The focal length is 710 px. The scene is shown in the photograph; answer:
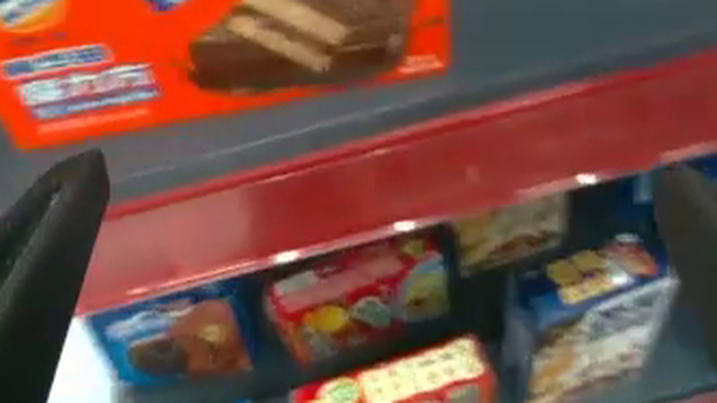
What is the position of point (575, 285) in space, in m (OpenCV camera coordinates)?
(0.143, 0.056, 0.478)

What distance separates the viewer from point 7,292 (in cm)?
9.1

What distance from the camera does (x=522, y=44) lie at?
26.1cm

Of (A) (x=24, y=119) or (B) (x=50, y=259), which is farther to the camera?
(A) (x=24, y=119)

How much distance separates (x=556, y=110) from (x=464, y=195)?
1.65 inches

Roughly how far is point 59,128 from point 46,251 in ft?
0.492

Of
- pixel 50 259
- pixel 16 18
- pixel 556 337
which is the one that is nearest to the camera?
pixel 50 259

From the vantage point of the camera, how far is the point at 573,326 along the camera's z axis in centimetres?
48.7

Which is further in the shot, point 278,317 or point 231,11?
point 278,317

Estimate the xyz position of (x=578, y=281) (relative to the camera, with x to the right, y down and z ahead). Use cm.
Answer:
(14.5, 5.4, 48.0)

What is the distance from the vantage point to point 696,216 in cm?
11.2

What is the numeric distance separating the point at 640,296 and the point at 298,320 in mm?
255

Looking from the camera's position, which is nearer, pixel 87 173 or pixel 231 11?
pixel 87 173

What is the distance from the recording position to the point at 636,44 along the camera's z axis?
26.0 centimetres

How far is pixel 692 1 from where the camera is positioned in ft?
0.904

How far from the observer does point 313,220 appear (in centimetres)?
24.5

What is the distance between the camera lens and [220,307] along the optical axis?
0.572 metres

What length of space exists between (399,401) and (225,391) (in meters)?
0.170

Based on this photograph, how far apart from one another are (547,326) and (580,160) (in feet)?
0.807

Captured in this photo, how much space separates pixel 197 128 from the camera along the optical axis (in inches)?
9.42

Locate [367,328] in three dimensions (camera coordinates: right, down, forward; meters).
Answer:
(0.006, 0.107, 0.596)

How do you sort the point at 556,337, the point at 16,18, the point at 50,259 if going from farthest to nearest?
the point at 556,337, the point at 16,18, the point at 50,259

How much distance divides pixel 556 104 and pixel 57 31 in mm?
158
